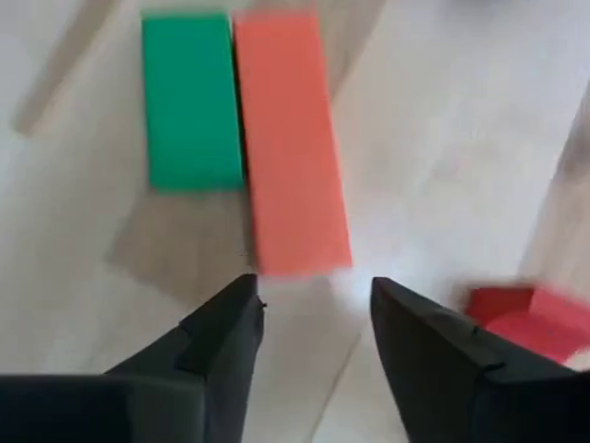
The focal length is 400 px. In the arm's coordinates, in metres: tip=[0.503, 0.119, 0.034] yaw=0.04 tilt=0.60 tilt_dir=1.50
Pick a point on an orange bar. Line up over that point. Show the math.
Orange bar: pixel (291, 139)
Where the gripper would land: (304, 296)
Error right in the image ≈ -0.006 m
Error up in the image ≈ 0.048 m
Image right, in the arm's axes = (cos(yaw), sin(yaw)) = (cos(0.04), sin(0.04)) = (0.999, 0.040)
Image up, in the arm's axes = (-sin(yaw), cos(yaw)) = (-0.040, 0.999)
Move = error right × image right + error up × image up = -0.006 × (0.999, 0.040) + 0.048 × (-0.040, 0.999) = (-0.008, 0.048) m
Goal = tip + move = (0.503, 0.119) + (-0.008, 0.048) = (0.495, 0.167) m
Distance to move = √((-0.008)² + 0.048²) = 0.049 m
Lined up to begin with (within 0.02 m)? 0.049 ≥ 0.02, so no
